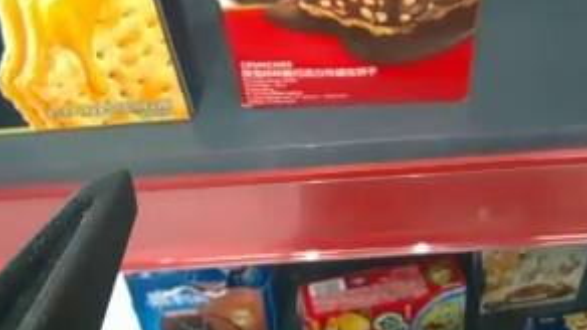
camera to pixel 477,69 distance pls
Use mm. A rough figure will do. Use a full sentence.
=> The depth of pixel 477,69 is 279 mm.
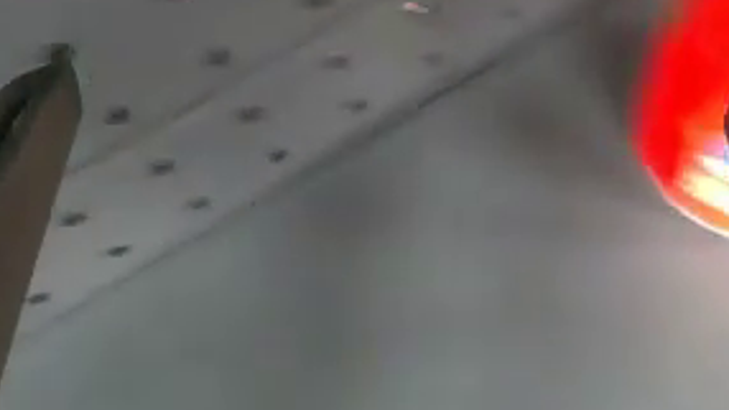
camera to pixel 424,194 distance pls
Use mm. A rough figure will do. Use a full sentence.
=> The depth of pixel 424,194 is 225 mm.
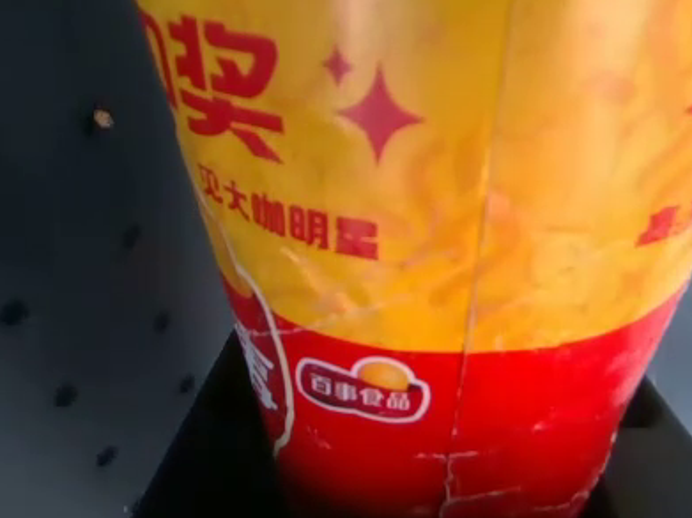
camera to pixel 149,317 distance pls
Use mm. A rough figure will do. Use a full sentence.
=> The depth of pixel 149,317 is 123 mm.
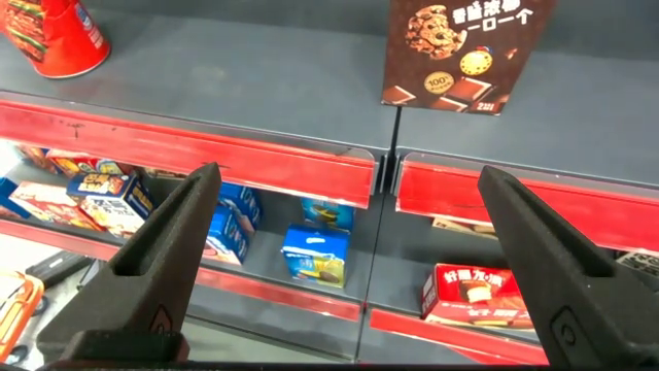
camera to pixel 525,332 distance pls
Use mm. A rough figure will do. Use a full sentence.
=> The depth of pixel 525,332 is 540 mm.
